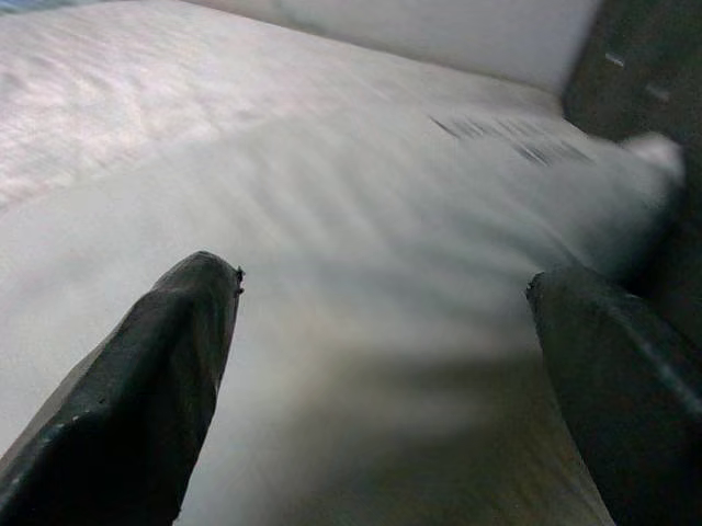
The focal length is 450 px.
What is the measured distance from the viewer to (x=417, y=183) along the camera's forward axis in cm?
25.6

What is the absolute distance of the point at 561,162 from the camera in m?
0.327

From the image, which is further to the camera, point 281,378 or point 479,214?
point 479,214

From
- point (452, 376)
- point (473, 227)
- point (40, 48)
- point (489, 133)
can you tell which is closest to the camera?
point (452, 376)

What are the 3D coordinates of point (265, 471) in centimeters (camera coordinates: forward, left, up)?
(13.4, 2.5, -6.3)

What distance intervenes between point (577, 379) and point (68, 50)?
3.349 feet

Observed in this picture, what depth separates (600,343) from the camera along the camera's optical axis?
0.248 ft

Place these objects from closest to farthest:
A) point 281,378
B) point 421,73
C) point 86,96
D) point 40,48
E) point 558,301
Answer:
point 558,301
point 281,378
point 86,96
point 40,48
point 421,73

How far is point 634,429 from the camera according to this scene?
0.067 meters

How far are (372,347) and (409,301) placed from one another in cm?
3.2

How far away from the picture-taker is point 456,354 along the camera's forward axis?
0.635 ft

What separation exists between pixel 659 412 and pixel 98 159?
2.014ft

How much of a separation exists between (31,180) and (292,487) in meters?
0.511

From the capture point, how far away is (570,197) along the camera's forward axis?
1.005 feet

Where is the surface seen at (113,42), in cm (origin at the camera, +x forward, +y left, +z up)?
(91.2, 48.1, 44.3)

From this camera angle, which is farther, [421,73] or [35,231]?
[421,73]

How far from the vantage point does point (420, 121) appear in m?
0.334

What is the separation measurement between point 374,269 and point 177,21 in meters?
1.210

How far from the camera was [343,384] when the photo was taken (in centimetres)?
15.7

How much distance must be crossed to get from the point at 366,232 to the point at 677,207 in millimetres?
320

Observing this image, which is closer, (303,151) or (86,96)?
(303,151)

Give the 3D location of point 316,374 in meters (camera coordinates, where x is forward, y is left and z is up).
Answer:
(0.157, 0.012, -0.040)

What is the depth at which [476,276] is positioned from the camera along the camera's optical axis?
22.2cm
